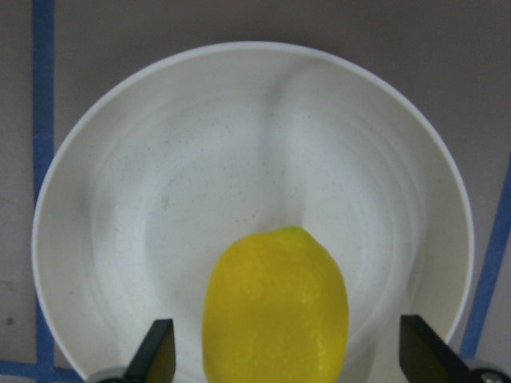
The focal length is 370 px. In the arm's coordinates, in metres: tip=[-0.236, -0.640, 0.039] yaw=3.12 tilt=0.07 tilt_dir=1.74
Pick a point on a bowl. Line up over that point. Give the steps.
Bowl: pixel (227, 141)
Where the gripper would land: (284, 325)
Gap right in the image: about -0.024 m
Gap up in the image: about 0.078 m
Image right, in the arm's axes = (cos(yaw), sin(yaw)) = (cos(3.12), sin(3.12)) = (-1.000, 0.022)
Image up, in the arm's axes = (-sin(yaw), cos(yaw)) = (-0.022, -1.000)
Move = gap right * image right + gap up * image up = -0.024 * (-1.000, 0.022) + 0.078 * (-0.022, -1.000) = (0.022, -0.079) m
New position = tip + move = (-0.236, -0.640) + (0.022, -0.079) = (-0.214, -0.719) m
Length of the move = sqrt(0.022^2 + (-0.079)^2) = 0.082 m
Already lined up (within 0.02 m)? 0.082 >= 0.02, so no
